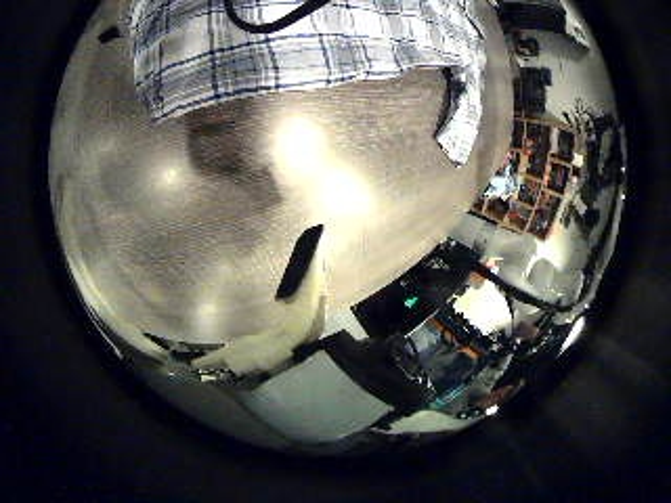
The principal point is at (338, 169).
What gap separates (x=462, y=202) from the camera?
0.272 meters

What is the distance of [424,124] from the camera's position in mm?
158

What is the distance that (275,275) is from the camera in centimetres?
12.4

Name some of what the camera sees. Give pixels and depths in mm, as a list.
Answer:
- checked shirt [294,55]: 75 mm
- table [210,210]: 88 mm

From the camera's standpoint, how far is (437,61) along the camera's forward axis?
0.113 m

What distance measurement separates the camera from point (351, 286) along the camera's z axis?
0.580 ft

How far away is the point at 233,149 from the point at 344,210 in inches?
3.93

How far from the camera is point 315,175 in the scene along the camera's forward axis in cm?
11.7

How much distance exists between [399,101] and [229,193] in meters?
0.158

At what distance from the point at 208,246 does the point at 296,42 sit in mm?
152

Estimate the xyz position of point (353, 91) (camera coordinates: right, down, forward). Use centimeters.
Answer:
(1.2, -6.0, 11.3)

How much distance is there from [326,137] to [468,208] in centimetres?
39.9

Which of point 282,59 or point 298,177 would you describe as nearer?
point 282,59

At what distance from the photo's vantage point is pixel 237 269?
0.106 meters

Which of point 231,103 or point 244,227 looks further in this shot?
point 244,227

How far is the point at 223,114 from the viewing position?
0.080m

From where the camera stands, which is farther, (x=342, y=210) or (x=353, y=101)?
(x=342, y=210)

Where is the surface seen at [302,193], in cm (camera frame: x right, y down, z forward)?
(-2.6, 1.8, 11.7)
